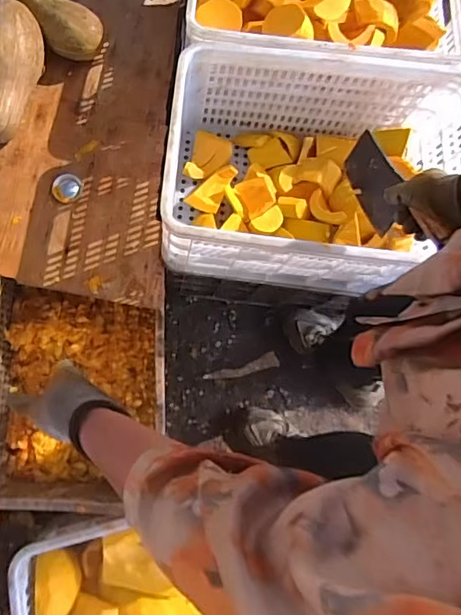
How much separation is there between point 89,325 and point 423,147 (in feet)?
2.54

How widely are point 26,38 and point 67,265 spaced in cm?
49.1

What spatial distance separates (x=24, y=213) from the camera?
3.382 feet

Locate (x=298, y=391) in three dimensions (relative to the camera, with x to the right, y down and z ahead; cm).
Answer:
(14.1, 17.0, 134.7)

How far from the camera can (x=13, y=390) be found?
1.13 metres

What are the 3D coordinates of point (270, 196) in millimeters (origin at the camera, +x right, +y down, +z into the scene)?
(71, -234, 1046)

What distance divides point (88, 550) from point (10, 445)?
26.0cm

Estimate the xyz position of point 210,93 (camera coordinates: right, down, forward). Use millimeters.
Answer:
(-43, -440, 987)

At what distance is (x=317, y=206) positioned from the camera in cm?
105.6

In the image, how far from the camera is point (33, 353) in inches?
43.87

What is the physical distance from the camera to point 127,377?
1181 millimetres

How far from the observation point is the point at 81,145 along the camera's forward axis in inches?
41.90

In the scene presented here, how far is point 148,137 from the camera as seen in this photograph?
109.4 cm

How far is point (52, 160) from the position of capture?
1.05 m

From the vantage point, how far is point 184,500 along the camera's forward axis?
16.10 inches

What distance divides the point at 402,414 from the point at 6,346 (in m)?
0.94
